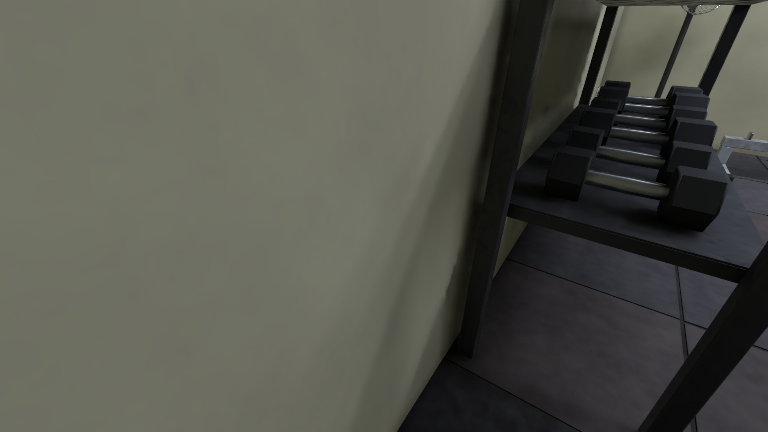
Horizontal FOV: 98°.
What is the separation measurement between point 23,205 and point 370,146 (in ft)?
0.77

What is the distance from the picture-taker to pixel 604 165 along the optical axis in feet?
2.75

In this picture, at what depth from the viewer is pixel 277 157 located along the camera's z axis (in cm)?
23.1

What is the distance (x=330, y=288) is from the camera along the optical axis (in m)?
0.33

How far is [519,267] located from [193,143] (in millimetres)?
1139

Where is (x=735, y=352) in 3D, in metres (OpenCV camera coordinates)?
(0.522, 0.203, 0.502)

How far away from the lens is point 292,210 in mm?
258

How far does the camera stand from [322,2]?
0.737 feet

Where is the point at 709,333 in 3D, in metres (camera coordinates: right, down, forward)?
(0.510, 0.184, 0.530)

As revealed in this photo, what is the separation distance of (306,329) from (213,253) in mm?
140

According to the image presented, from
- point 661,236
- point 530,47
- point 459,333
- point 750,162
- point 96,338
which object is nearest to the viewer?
point 96,338

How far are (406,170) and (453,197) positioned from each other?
0.608 ft

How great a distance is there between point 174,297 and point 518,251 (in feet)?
3.94

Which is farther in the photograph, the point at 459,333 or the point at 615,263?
the point at 615,263

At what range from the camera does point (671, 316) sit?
96.6 centimetres

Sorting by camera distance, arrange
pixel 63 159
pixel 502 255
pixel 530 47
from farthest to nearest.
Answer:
pixel 502 255 > pixel 530 47 > pixel 63 159

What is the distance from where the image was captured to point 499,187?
0.61 meters

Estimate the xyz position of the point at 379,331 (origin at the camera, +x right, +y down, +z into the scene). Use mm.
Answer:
(-6, 158, 462)

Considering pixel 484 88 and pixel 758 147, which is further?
pixel 758 147

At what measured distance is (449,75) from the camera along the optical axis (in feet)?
1.35

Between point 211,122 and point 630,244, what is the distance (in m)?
0.64

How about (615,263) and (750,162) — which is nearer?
(615,263)

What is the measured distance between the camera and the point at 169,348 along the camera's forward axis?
20.6cm
